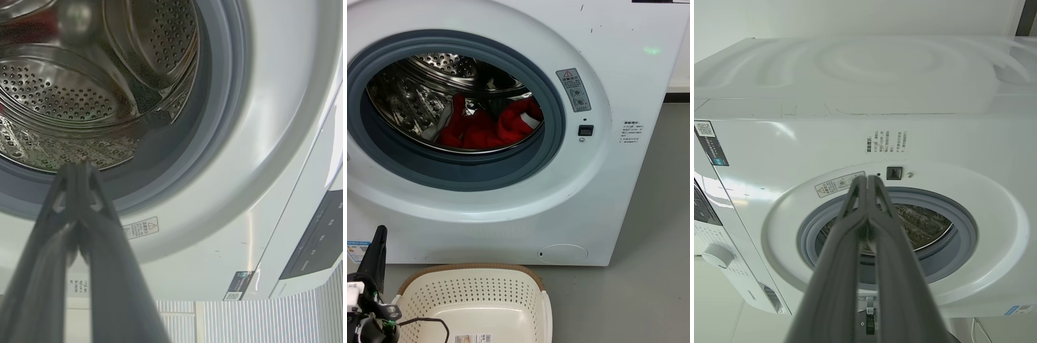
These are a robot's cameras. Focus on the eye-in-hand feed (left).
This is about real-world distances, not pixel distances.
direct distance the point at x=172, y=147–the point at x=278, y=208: 0.137 meters
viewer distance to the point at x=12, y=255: 0.394 meters
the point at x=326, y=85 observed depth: 0.321 meters
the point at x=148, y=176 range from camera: 0.381 meters
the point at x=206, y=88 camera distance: 0.319 meters
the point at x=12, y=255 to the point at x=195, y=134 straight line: 0.282 meters
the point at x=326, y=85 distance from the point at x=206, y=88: 0.102 meters
